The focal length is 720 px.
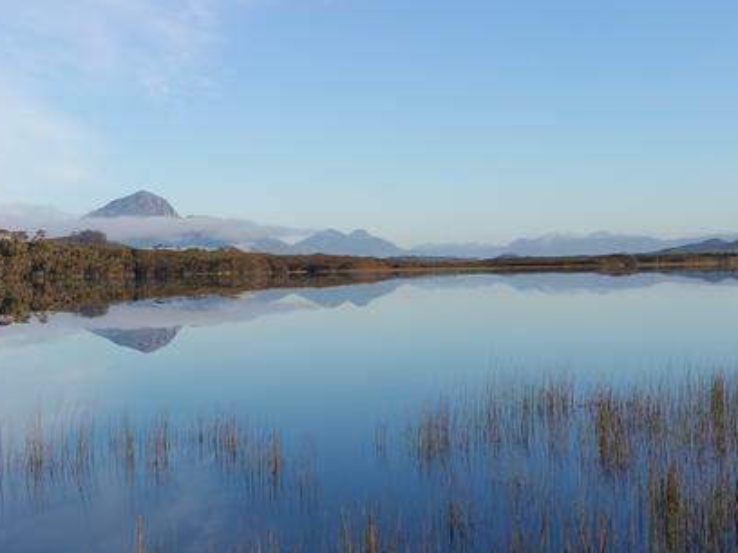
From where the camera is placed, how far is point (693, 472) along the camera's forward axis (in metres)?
9.70

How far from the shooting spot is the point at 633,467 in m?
10.4

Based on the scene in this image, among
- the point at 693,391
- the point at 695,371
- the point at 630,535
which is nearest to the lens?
the point at 630,535

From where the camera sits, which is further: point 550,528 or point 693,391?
point 693,391

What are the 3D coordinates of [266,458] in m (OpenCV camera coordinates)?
(-1.72, 3.06, 11.96)

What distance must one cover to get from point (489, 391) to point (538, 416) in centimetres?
189

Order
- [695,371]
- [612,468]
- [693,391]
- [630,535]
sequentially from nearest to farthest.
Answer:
[630,535], [612,468], [693,391], [695,371]

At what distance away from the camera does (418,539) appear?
26.7 ft

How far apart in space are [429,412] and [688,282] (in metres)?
65.9

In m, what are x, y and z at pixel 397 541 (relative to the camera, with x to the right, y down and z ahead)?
(0.32, 3.01, 8.05)

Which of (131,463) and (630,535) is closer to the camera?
(630,535)

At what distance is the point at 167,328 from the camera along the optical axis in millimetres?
38420

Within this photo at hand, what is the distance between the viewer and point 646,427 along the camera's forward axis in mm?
12403

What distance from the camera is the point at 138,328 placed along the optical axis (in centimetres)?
3865

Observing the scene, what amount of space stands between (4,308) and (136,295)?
19.9 metres

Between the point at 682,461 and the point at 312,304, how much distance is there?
153ft

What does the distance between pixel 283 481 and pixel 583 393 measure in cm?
861

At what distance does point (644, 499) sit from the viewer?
896cm

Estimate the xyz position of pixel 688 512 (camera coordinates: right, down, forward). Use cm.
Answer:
(349, 259, 781)

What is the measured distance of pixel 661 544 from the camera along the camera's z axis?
748 cm

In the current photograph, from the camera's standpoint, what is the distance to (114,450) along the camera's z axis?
12915mm

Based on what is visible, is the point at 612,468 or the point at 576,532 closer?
the point at 576,532

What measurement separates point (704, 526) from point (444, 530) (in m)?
2.83
